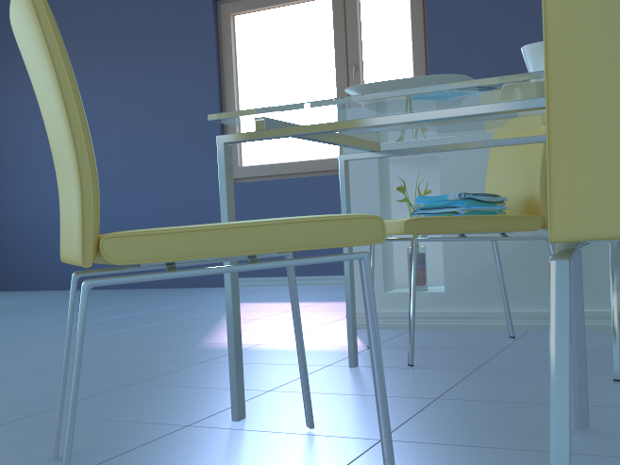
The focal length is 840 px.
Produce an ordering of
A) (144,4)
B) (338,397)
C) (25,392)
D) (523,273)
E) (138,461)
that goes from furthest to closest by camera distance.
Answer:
(144,4) > (523,273) > (25,392) > (338,397) > (138,461)

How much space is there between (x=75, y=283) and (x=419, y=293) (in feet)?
5.72

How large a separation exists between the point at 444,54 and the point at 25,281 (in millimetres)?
3645

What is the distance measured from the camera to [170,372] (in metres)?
2.23

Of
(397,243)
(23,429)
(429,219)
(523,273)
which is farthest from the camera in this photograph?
(397,243)

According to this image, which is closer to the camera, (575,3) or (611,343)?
(575,3)

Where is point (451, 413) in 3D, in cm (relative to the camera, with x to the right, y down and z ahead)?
(27, 35, 161)

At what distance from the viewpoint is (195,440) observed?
146 centimetres

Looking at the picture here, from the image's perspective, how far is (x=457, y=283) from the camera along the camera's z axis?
2.87 meters

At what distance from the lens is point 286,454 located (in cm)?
135

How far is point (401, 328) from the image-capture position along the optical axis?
2.94 metres

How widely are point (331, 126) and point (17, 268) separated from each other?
5.55 metres

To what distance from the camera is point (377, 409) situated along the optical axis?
1.17 m

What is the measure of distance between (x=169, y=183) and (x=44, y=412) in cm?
425

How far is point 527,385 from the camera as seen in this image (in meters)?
1.85

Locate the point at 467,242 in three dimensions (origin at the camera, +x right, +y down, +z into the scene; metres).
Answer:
(0.53, 0.04, 2.86)

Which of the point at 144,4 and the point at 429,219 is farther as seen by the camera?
the point at 144,4

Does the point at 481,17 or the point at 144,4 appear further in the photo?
the point at 144,4

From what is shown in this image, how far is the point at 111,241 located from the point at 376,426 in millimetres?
688

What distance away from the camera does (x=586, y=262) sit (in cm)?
271

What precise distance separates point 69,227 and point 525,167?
158 cm

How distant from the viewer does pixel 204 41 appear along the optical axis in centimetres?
578

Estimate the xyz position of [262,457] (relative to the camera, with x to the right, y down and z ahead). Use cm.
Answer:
(-8, 36, 134)
